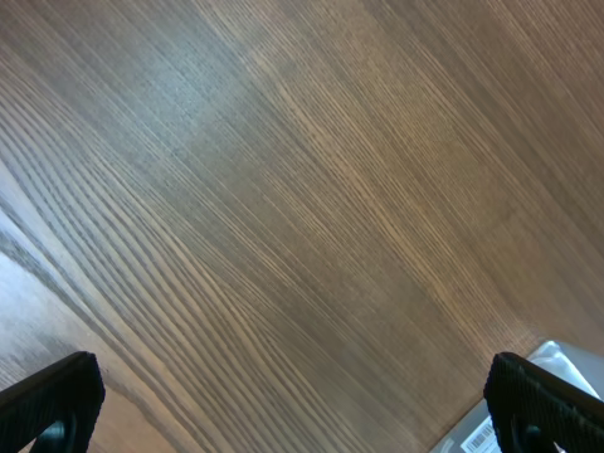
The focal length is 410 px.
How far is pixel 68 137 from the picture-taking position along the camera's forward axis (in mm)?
282

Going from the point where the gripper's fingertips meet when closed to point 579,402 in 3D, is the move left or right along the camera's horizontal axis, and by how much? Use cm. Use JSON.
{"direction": "right", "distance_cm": 4.8}

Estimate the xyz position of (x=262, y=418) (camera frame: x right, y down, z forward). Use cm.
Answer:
(-3.1, 15.2, 32.1)

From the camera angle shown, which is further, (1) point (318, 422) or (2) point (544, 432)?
(1) point (318, 422)

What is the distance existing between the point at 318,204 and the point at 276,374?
13.7 cm

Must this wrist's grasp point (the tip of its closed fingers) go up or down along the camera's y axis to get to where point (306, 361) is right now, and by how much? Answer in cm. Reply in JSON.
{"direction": "down", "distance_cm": 7.3}

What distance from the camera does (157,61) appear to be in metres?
0.288

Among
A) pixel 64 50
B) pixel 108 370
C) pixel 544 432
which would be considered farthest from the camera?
pixel 108 370

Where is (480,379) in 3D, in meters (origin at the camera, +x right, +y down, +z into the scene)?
(0.152, 0.131, 0.348)

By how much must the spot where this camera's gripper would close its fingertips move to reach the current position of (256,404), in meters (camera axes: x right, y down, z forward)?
(-0.034, 0.106, 0.224)

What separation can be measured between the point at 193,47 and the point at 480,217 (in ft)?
0.846

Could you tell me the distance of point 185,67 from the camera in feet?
0.954

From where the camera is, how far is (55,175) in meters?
0.283

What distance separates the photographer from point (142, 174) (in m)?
0.292

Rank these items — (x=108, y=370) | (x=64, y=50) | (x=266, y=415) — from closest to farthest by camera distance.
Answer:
(x=64, y=50) < (x=108, y=370) < (x=266, y=415)

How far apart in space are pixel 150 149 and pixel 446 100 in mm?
229

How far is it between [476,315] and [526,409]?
0.284 meters

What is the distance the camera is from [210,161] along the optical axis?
29.9 cm

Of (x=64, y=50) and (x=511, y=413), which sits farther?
(x=64, y=50)

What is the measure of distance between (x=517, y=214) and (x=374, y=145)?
0.449 feet

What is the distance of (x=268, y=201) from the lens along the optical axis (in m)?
0.308

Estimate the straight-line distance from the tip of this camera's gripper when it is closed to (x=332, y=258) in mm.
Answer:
225

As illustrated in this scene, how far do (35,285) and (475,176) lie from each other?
1.125ft

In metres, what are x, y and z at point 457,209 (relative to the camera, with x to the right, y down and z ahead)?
(0.126, -0.014, 0.332)

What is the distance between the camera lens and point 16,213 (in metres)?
0.281

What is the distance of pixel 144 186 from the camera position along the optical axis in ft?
0.960

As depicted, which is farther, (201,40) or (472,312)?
(472,312)
